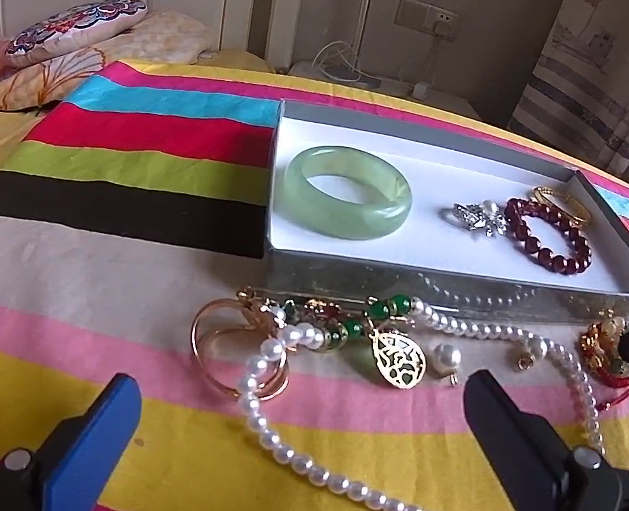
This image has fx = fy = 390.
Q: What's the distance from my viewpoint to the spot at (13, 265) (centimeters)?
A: 16.1 cm
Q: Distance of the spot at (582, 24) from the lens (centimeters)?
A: 59.8 cm
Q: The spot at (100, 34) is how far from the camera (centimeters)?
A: 67.0 cm
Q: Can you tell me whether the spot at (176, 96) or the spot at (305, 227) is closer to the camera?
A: the spot at (305, 227)
